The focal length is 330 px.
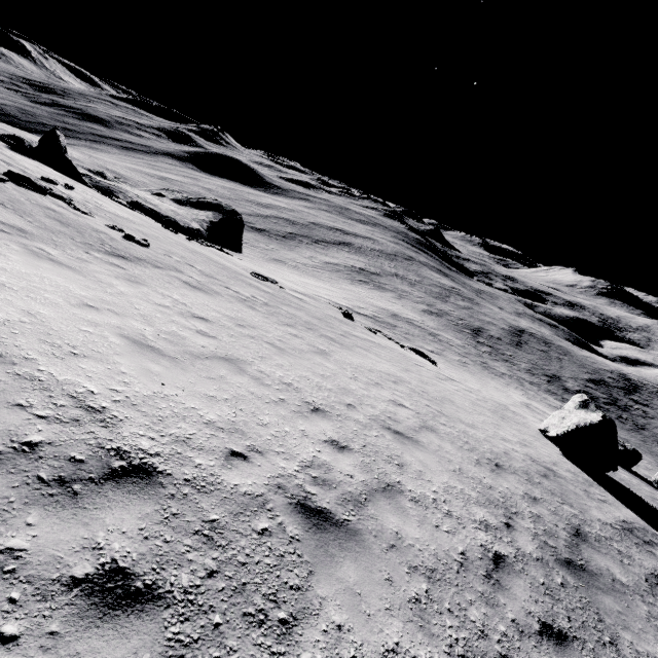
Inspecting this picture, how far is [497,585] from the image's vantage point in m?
5.10

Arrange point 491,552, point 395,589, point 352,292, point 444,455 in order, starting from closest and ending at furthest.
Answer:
point 395,589, point 491,552, point 444,455, point 352,292

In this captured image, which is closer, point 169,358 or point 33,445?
point 33,445

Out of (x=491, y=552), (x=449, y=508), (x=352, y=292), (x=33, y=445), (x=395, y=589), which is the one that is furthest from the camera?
(x=352, y=292)

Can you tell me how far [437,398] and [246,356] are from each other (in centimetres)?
779

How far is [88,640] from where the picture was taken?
7.18 feet

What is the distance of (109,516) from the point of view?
113 inches

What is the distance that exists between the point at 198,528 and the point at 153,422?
1.51 m

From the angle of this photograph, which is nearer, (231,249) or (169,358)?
(169,358)

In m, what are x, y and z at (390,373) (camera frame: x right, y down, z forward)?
(2.37, 1.73, 12.74)

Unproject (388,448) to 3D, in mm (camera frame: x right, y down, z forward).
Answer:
(1297, 2628, 7219)

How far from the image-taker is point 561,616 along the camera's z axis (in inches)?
207

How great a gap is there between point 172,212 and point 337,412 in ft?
127

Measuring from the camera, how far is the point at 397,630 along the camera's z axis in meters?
3.60

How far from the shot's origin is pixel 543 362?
49219 mm

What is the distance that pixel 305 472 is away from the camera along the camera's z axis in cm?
516

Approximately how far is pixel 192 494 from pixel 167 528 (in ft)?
1.54

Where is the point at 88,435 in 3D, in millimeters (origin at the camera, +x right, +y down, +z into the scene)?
(-2456, 1088, 3365)

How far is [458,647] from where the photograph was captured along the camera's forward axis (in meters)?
3.86

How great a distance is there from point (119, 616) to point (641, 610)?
9.30 m

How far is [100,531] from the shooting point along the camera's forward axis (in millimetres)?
2734

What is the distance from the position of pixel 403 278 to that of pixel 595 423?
5650 cm

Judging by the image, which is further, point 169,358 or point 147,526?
point 169,358
